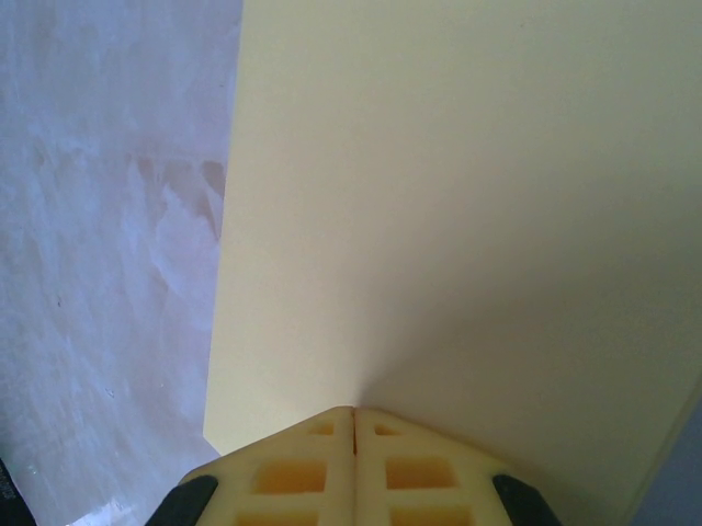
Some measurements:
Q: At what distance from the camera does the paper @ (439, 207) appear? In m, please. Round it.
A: roughly 0.07 metres
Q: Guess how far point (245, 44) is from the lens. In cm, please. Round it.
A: roughly 10 centimetres
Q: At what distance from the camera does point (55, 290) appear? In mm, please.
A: roughly 205 millimetres
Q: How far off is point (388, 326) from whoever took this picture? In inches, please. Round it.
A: roughly 3 inches
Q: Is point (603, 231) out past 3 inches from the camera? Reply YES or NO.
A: NO
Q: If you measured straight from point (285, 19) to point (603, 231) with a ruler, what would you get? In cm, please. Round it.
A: roughly 7 centimetres
